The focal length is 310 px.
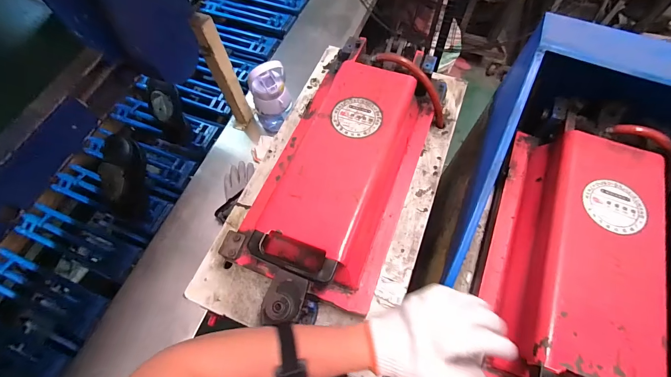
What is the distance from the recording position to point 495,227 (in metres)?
0.594

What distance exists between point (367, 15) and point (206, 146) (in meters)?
0.767

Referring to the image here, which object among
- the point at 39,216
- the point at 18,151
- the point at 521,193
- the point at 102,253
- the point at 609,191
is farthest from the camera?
the point at 102,253

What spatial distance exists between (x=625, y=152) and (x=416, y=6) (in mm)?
1252

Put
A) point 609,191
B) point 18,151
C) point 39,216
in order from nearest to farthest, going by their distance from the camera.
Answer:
point 18,151 < point 609,191 < point 39,216

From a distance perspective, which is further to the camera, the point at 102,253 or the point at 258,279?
the point at 102,253

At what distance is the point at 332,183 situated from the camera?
54.0cm

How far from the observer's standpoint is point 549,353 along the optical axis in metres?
0.427

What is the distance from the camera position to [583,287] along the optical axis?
0.464 meters

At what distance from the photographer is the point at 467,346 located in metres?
0.358

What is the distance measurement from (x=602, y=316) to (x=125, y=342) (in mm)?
890

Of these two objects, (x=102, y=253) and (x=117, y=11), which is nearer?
(x=117, y=11)

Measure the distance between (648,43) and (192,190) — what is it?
1.034m

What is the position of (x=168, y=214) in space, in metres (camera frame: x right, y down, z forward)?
(-0.469, 0.073, 0.867)

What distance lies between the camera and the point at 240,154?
884mm

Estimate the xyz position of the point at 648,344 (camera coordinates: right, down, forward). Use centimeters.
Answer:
(43.0, 21.5, 42.4)

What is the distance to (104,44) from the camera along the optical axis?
0.509 meters

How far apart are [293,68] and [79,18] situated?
618mm

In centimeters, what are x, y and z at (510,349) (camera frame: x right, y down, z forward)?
(20.1, 18.6, 35.6)

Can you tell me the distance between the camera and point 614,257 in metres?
0.483

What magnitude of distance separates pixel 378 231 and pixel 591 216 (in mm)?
347

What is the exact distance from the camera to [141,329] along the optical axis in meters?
0.694

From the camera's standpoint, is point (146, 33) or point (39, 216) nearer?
point (146, 33)
